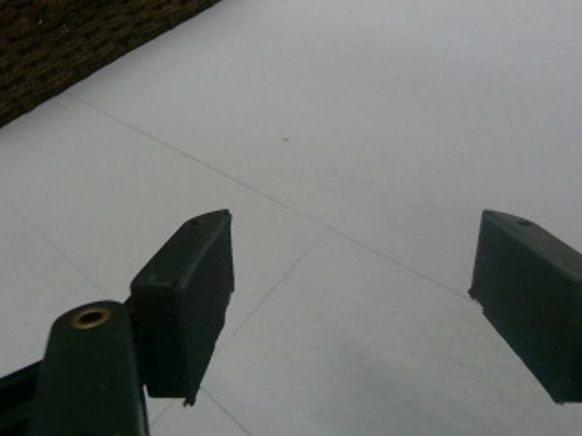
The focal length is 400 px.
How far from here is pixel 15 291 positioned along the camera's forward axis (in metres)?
0.215

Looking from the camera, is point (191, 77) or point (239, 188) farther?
point (191, 77)

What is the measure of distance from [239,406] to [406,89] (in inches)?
8.42

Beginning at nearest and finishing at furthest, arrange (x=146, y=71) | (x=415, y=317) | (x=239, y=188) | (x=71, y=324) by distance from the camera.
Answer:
(x=71, y=324) → (x=415, y=317) → (x=239, y=188) → (x=146, y=71)

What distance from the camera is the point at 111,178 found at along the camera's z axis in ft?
0.857

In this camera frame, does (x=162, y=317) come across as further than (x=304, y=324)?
No

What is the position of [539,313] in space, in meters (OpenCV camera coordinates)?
(0.047, 0.018, 0.072)

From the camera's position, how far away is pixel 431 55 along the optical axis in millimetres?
279

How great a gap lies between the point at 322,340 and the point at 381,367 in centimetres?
2.6

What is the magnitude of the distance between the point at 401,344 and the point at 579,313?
97 mm

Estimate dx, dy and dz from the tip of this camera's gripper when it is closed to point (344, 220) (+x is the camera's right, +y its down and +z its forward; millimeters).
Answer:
(11, -5, 88)

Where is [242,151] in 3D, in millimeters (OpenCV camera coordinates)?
(-30, -42, 252)

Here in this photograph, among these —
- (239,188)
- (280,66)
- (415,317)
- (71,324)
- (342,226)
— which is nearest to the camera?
(71,324)

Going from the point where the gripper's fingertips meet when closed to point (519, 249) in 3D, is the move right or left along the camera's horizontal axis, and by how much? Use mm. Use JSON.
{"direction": "right", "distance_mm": 31}

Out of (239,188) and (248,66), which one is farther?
(248,66)

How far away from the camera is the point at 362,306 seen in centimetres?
16.7

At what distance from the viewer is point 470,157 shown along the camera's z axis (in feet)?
0.685

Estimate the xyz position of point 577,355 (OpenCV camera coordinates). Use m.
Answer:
(0.049, 0.023, 0.064)

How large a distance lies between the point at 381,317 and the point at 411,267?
0.091 ft

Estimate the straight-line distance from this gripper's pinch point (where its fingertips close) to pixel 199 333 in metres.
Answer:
0.051

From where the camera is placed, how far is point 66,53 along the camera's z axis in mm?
345

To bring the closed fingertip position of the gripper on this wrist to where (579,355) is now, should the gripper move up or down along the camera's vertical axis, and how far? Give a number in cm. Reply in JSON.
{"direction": "down", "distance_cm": 1.7}

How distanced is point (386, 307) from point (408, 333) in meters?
0.014

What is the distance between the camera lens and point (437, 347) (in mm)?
149

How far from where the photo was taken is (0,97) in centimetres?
32.6

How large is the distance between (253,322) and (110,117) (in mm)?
221

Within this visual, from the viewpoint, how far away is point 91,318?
0.070 m
